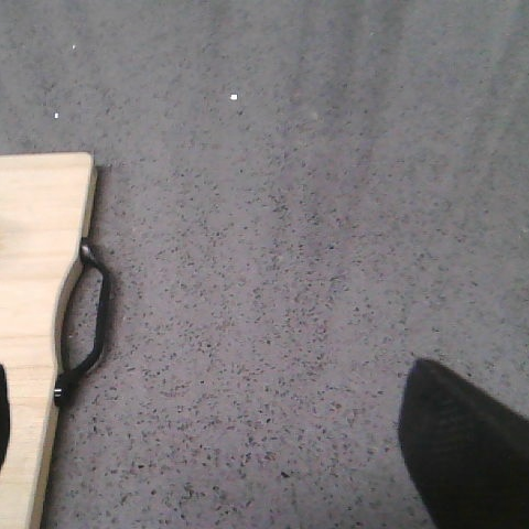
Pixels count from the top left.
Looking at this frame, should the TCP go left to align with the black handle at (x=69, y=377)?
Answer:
yes
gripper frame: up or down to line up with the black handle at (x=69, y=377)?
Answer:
down
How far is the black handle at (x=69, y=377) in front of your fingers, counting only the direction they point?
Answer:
6.0 inches
